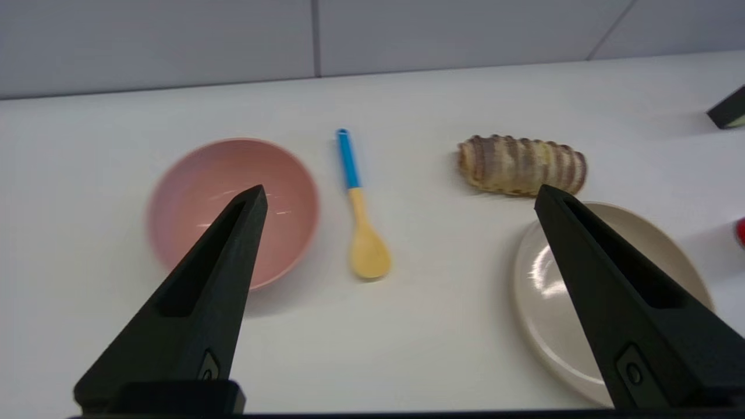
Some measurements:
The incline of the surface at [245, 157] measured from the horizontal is 69 degrees.
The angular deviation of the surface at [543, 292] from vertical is 81 degrees.
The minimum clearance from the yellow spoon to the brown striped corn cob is 116 millimeters.
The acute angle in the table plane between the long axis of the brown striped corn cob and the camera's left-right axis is 2 degrees.
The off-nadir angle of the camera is 27 degrees.
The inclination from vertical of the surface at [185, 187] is 28 degrees.
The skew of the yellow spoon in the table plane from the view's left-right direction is 72 degrees.
